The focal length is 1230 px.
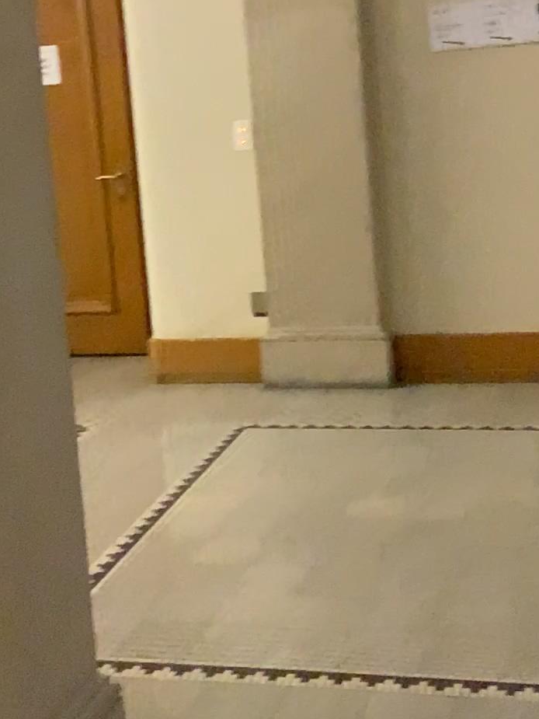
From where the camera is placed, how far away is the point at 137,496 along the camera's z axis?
4.40 meters

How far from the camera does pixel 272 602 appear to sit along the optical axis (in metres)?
3.49

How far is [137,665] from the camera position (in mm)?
3182

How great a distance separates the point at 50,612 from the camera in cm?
229

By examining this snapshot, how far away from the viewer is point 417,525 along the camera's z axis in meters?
3.97

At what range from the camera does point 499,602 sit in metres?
3.40
